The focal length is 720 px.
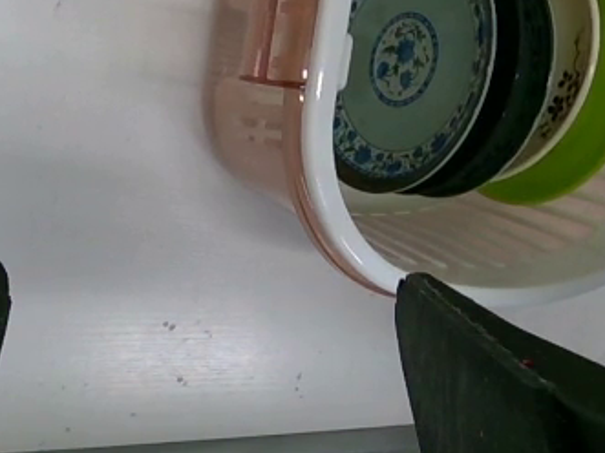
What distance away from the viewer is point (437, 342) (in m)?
0.12

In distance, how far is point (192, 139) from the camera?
1.483ft

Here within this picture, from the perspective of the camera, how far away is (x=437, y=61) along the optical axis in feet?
1.27

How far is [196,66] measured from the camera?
17.42 inches

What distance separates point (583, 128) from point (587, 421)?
1.342 feet

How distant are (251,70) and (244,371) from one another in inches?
10.43

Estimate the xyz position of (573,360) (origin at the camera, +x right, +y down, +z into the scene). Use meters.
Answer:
(0.036, 0.018, 0.100)

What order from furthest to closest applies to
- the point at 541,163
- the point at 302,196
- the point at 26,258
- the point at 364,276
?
the point at 541,163 → the point at 26,258 → the point at 364,276 → the point at 302,196

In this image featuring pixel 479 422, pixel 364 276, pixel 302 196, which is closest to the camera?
pixel 479 422

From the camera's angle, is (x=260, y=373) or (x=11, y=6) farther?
(x=260, y=373)

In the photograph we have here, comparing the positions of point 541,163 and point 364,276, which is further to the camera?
point 541,163

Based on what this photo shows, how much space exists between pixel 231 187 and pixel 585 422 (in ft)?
1.34

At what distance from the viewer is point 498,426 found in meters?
0.10

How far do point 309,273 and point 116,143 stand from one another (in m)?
0.17

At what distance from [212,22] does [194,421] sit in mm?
269

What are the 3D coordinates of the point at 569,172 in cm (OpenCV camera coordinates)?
(16.1, -3.3, 45.5)

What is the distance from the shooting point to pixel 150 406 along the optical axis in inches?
18.75

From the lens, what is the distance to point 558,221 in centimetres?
49.0

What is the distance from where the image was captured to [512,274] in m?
0.42

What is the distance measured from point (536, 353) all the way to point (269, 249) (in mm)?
403

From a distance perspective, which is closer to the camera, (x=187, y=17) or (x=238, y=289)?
(x=187, y=17)

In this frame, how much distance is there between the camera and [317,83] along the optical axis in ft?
0.98

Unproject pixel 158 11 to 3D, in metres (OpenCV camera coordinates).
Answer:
(-0.087, -0.129, 0.421)
